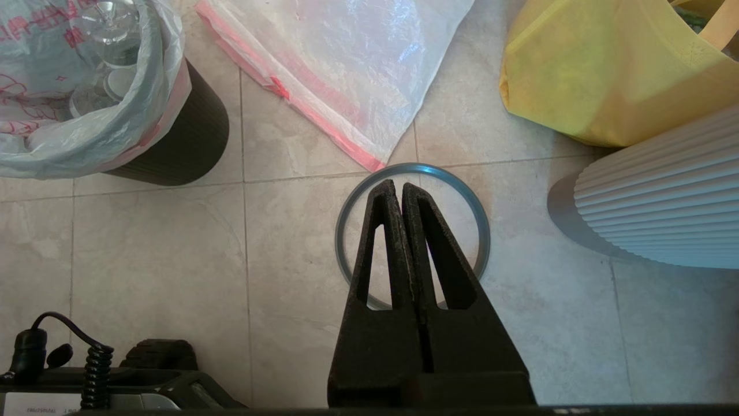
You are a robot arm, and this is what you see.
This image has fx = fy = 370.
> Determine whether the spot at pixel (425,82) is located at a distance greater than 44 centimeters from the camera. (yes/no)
Yes.
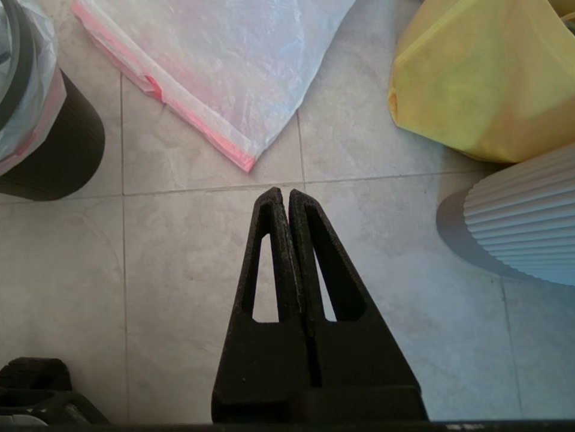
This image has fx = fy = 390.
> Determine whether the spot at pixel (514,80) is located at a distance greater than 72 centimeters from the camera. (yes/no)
No.
